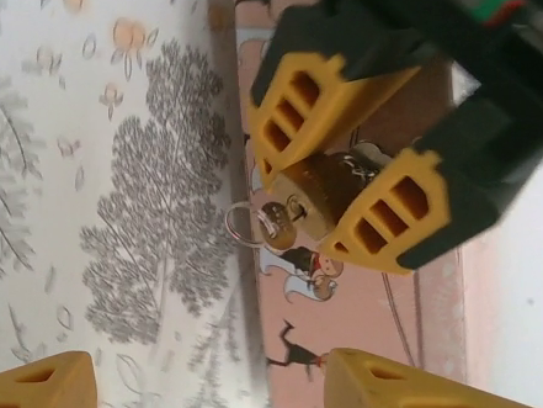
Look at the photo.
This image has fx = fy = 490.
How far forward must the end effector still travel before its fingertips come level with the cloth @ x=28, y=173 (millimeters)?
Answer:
~78 millimeters.
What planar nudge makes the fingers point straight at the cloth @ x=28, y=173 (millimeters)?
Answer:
Left by 59 millimeters, then up by 8 millimeters.
